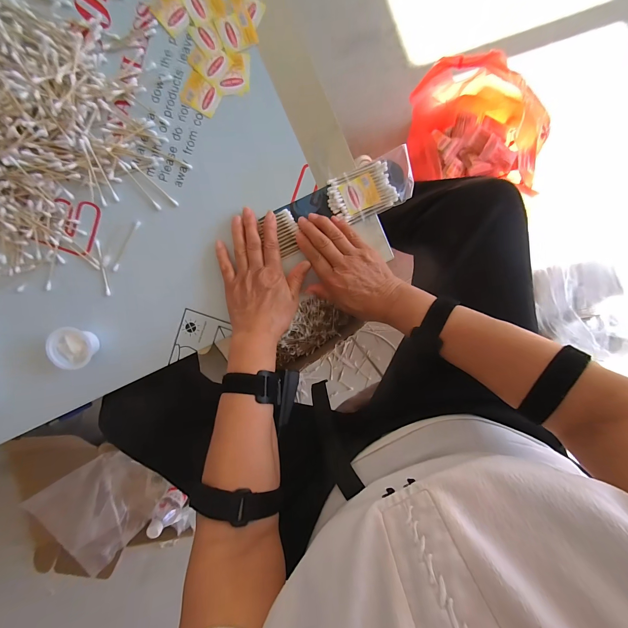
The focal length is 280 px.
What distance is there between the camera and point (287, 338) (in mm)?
780

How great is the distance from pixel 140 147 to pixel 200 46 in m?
0.143

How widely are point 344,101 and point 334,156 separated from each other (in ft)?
1.932

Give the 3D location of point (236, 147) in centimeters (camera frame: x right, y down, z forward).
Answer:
(-10.1, -21.7, 36.8)

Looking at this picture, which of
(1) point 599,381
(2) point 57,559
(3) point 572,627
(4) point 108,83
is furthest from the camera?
(2) point 57,559

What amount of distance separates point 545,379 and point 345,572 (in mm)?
219

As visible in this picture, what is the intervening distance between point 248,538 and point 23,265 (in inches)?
16.54

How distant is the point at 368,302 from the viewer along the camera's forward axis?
34.3 centimetres

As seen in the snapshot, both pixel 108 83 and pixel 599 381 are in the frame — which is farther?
pixel 108 83

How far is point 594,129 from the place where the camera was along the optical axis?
974mm

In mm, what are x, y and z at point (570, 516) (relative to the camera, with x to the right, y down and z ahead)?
(130, 102, 143)

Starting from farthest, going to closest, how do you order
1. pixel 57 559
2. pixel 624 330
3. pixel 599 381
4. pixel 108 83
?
pixel 624 330
pixel 57 559
pixel 108 83
pixel 599 381

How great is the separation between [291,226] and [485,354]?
271 mm

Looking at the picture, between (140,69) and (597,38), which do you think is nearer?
(140,69)

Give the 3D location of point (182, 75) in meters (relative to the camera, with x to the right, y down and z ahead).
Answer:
(-0.162, -0.293, 0.347)

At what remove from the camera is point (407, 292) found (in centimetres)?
33.0

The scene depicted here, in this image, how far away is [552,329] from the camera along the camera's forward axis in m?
0.607

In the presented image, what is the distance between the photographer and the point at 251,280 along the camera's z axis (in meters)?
0.356

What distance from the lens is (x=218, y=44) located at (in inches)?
13.60

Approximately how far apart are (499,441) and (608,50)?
125.1 cm

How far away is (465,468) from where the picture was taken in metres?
0.183

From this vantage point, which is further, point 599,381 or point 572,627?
point 599,381

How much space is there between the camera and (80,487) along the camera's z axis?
2.428ft
